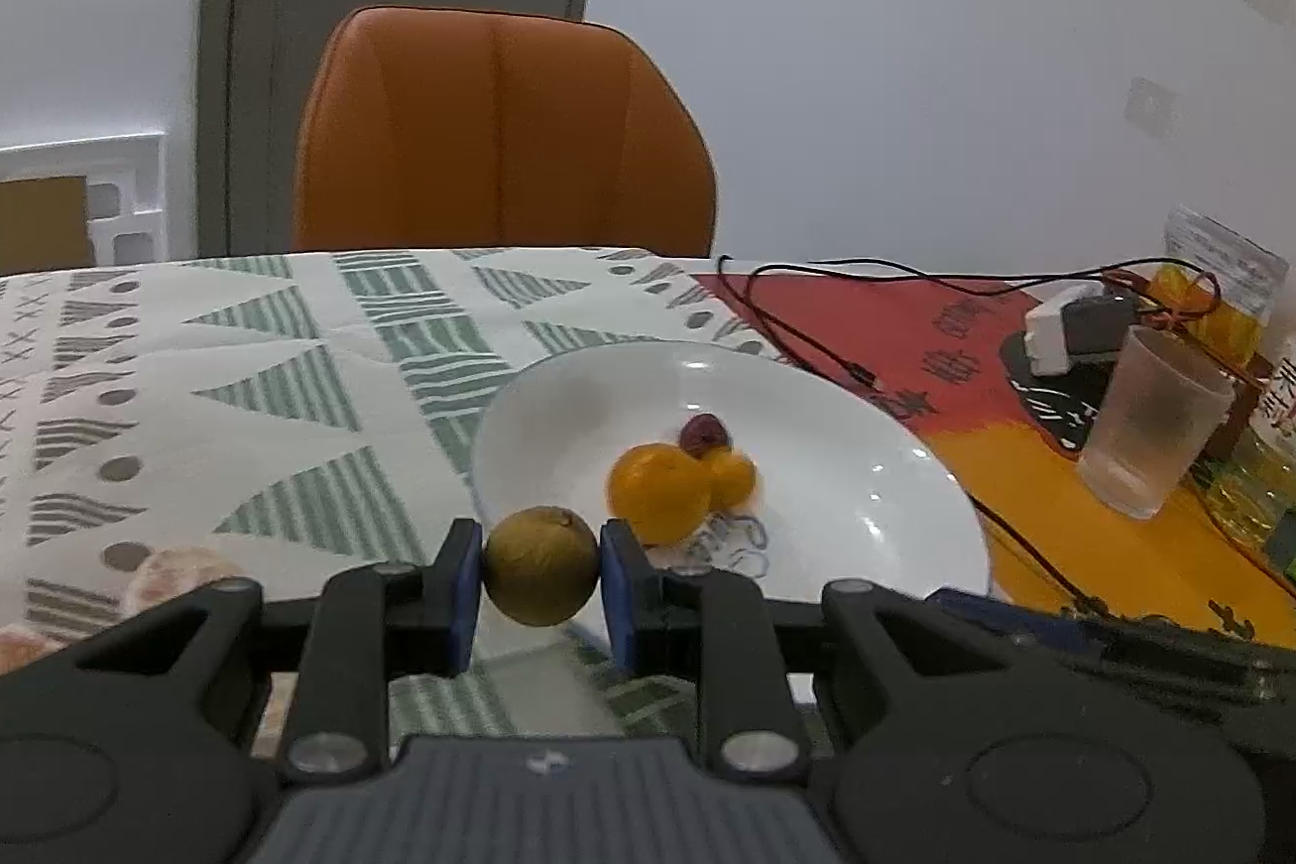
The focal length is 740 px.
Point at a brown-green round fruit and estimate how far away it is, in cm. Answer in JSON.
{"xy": [538, 565], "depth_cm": 13.1}
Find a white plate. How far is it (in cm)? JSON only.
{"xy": [852, 498], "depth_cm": 30.4}
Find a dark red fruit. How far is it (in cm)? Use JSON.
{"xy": [703, 432], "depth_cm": 30.9}
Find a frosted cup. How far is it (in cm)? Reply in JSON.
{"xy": [1166, 400], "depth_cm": 31.0}
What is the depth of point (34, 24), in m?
1.16
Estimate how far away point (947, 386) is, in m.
0.46
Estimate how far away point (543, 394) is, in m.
0.31
